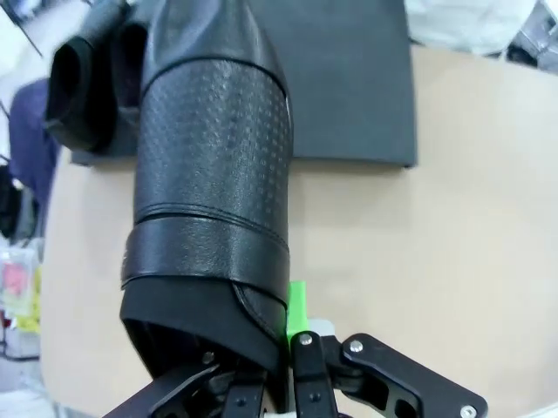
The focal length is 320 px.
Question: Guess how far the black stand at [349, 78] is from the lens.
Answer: Approximately 34.2 cm.

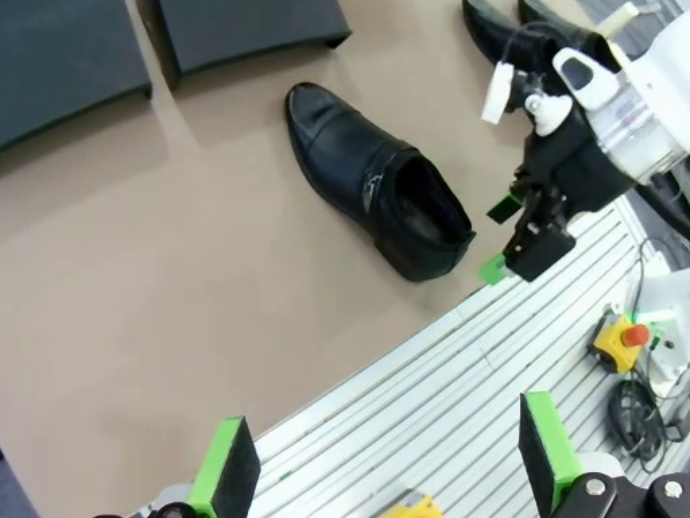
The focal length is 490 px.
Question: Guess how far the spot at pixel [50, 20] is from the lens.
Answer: Approximately 39.9 cm.

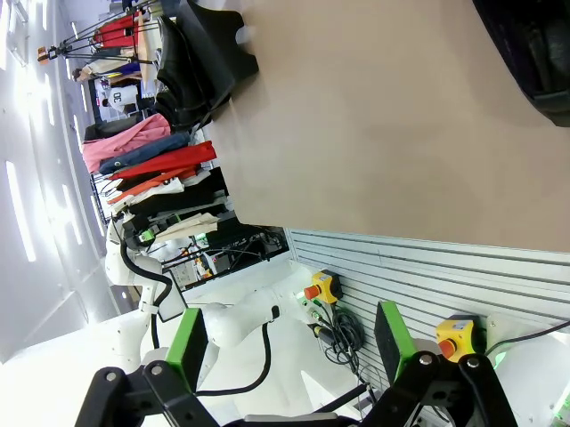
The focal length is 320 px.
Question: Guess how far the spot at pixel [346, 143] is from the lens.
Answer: Approximately 48.5 cm.

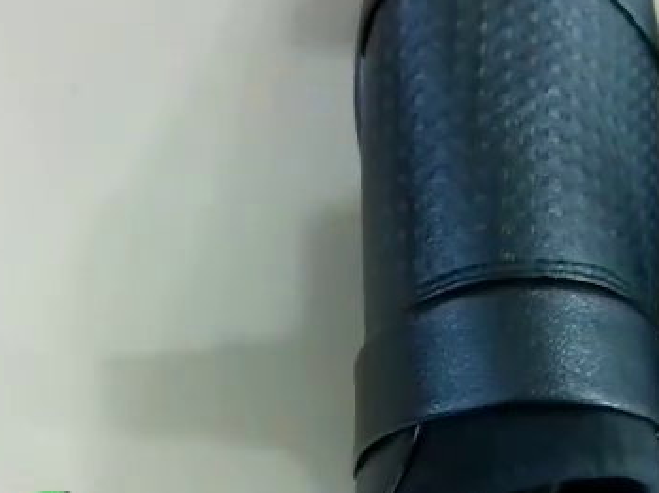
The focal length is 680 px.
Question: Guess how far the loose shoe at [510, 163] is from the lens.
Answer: Approximately 13.1 cm.

